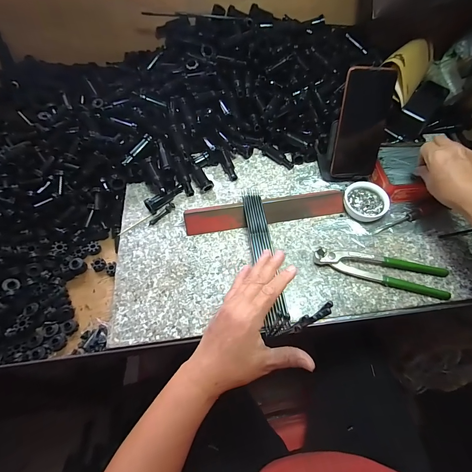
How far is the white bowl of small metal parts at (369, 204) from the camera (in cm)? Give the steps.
Edge pixels: (343, 201), (390, 201)
Physical size: about 7.8 cm
Size in pixels = 390 - 343 = 47 px
Focal length: about 290 px
Distance = focal length * physical size / size in pixels = 290 * 7.8 / 47 = 48.1 cm
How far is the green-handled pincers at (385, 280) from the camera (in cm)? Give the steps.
Edge pixels: (312, 259), (450, 293)
Physical size: about 21.2 cm
Size in pixels = sqrt((450 - 312)^2 + (293 - 259)^2) = 142 px
Distance = focal length * physical size / size in pixels = 290 * 21.2 / 142 = 43.3 cm
